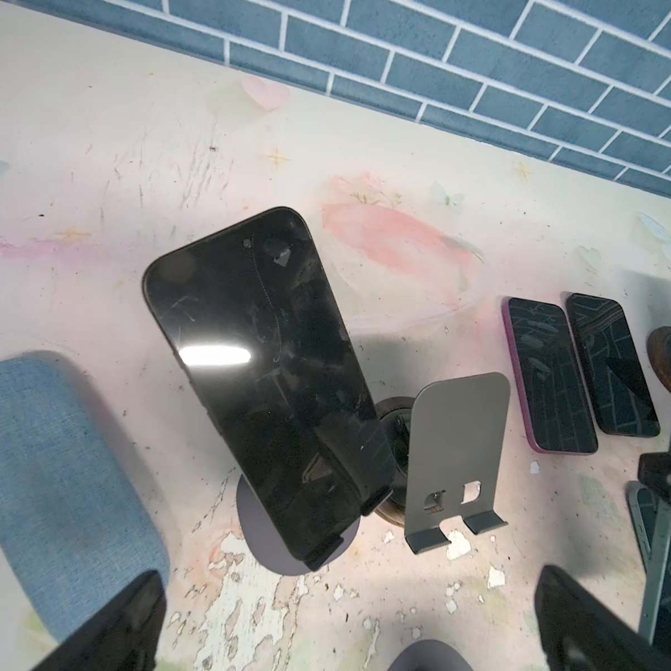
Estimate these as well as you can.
Operator: how far till the fingertips are even with the phone at (553, 401)
No need to be exact.
Robot: 9 inches.
Operator: Is my hand nearer to the blue fabric case at (80, 541) or to the grey stand at (460, 409)?
Robot: The grey stand.
Operator: The phone at (553, 401): left or right of the hand?
Robot: Right.
